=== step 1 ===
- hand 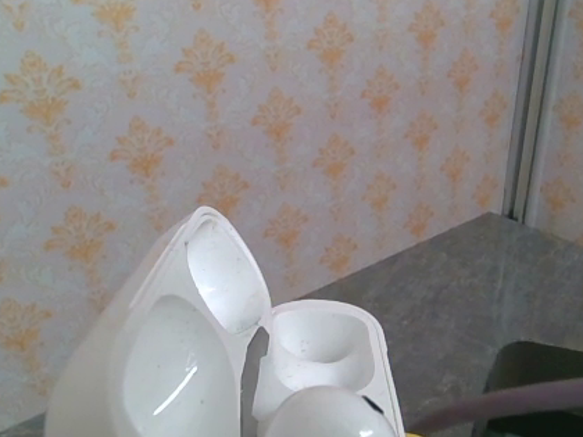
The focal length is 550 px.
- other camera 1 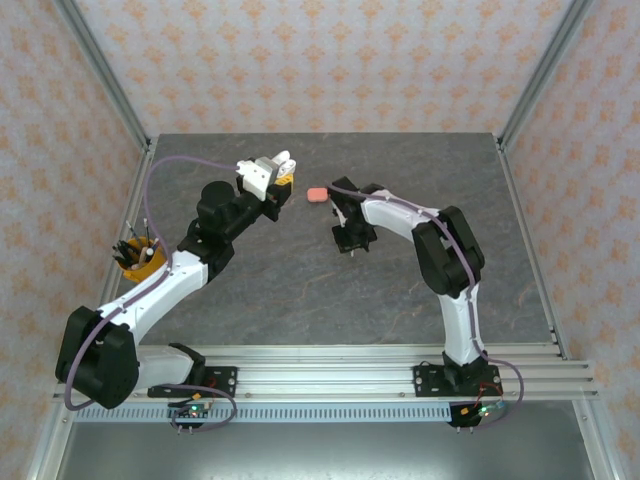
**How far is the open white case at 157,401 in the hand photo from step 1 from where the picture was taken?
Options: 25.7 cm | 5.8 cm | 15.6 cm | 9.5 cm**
5.8 cm

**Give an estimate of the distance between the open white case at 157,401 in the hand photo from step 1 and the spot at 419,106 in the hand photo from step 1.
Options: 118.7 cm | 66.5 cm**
66.5 cm

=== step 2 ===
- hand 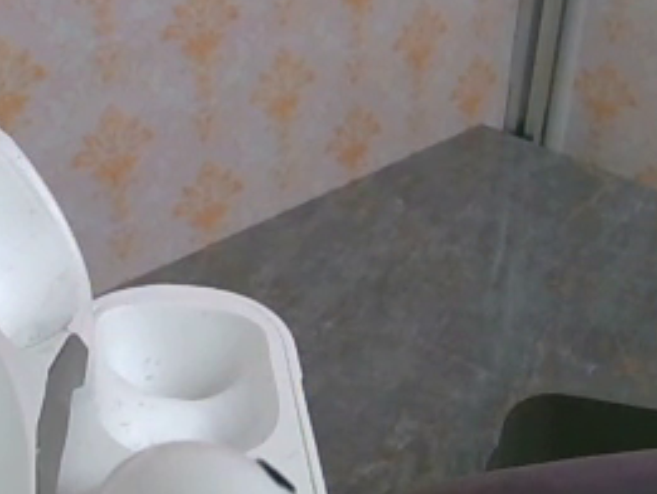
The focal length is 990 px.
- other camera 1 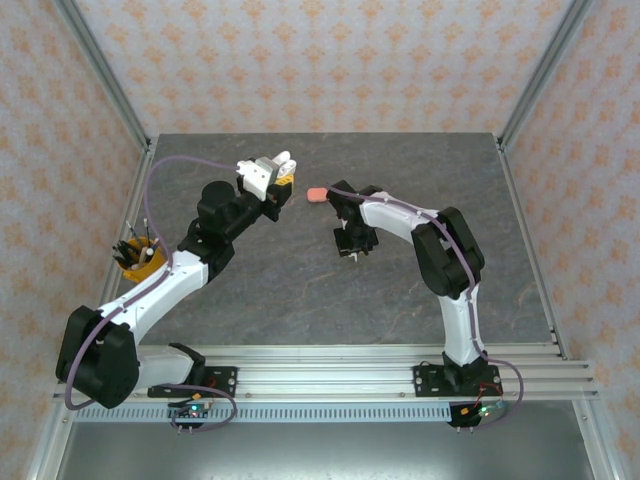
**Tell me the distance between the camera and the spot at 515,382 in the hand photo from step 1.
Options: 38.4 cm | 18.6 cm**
18.6 cm

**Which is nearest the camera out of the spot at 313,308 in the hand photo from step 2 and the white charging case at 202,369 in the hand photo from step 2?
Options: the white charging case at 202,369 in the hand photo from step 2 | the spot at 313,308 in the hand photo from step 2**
the white charging case at 202,369 in the hand photo from step 2

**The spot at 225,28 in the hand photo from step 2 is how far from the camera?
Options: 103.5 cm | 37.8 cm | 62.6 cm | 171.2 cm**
62.6 cm

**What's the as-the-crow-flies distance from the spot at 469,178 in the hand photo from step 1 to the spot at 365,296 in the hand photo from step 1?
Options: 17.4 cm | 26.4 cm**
26.4 cm

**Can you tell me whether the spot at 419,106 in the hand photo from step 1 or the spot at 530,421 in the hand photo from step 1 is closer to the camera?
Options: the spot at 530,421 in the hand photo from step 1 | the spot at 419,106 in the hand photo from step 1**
the spot at 530,421 in the hand photo from step 1

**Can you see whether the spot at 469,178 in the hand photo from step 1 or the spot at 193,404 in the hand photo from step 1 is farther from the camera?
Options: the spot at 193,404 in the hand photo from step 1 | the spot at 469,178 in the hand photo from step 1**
the spot at 469,178 in the hand photo from step 1

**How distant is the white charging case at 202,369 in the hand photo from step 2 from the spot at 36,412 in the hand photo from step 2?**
2.4 cm.

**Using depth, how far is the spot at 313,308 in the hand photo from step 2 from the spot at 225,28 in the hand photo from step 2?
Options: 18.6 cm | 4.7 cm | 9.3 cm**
18.6 cm

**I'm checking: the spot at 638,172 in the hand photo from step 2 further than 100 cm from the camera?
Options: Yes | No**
No

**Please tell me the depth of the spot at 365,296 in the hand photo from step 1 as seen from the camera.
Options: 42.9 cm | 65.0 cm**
65.0 cm

